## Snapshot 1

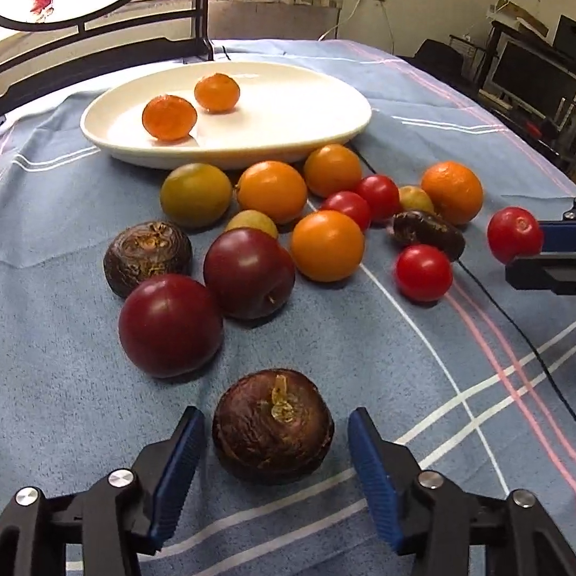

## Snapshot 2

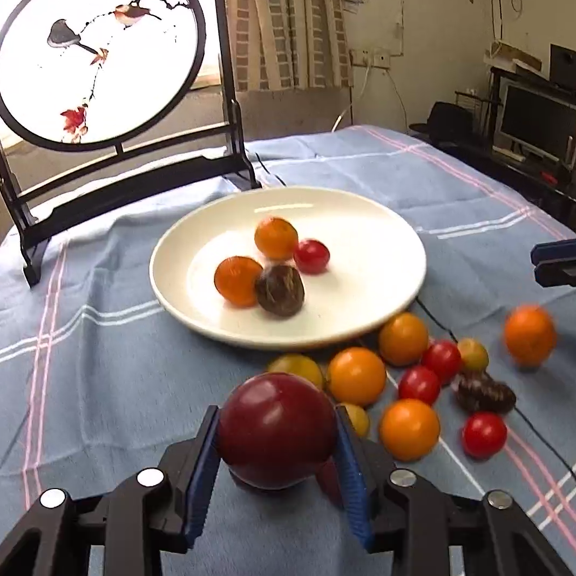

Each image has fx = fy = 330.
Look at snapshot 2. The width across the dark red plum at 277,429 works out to 39mm.
